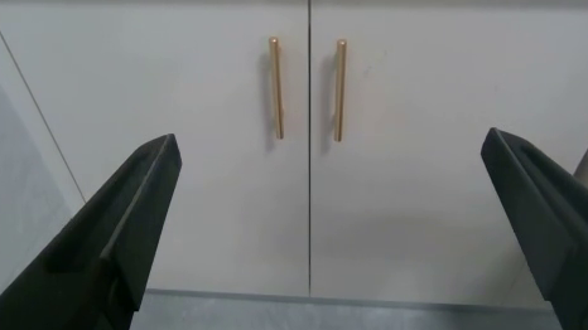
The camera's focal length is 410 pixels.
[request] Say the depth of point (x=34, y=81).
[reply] 22.7 inches.
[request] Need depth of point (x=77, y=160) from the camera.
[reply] 26.5 inches.
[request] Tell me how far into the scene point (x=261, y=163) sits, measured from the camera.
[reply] 25.9 inches.
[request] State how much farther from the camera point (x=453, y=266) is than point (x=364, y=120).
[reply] 9.1 inches.
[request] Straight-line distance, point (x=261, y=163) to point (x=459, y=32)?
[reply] 13.4 inches.
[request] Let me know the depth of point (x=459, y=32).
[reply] 19.3 inches.
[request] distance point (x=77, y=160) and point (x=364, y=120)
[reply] 18.3 inches.
